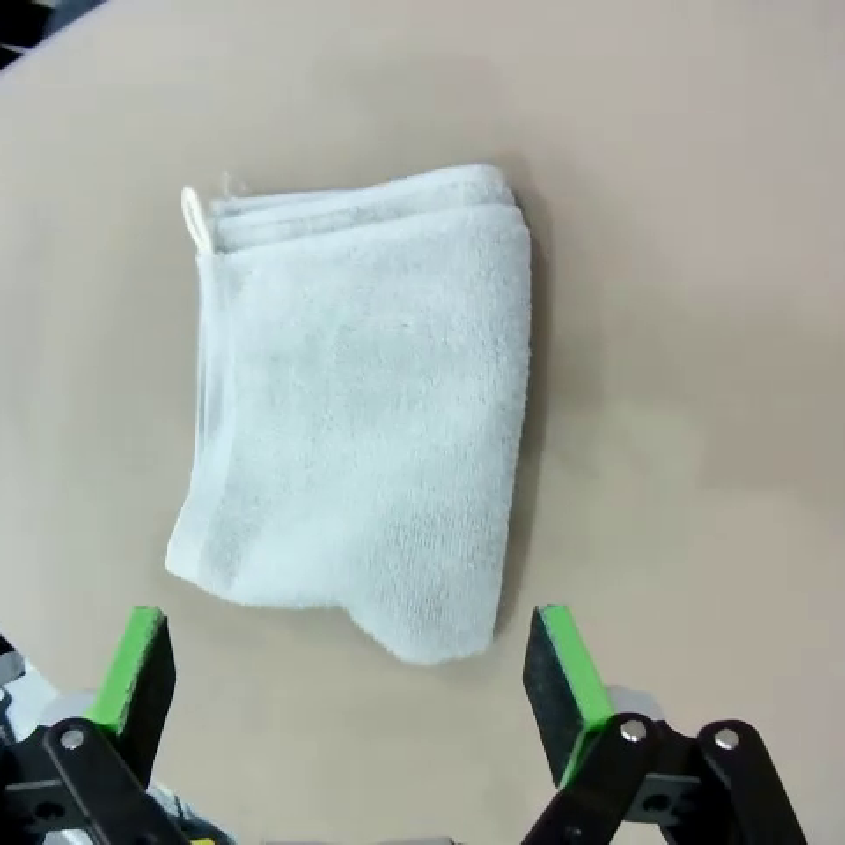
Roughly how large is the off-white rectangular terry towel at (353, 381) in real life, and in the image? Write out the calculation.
Real span: about 17.6 cm
Edges: (336, 605), (368, 189)
Span in the image = sqrt((368 - 336)^2 + (605 - 189)^2) = 417 px
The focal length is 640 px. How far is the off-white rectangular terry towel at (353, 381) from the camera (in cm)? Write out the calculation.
Depth = focal length * real span / span in the image = 640 * 17.6 / 417 = 27.0 cm
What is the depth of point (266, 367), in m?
0.28
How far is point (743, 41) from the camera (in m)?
0.17
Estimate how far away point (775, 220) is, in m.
0.17
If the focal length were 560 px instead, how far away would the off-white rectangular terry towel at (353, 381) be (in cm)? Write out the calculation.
Depth = focal length * real span / span in the image = 560 * 17.6 / 417 = 23.6 cm
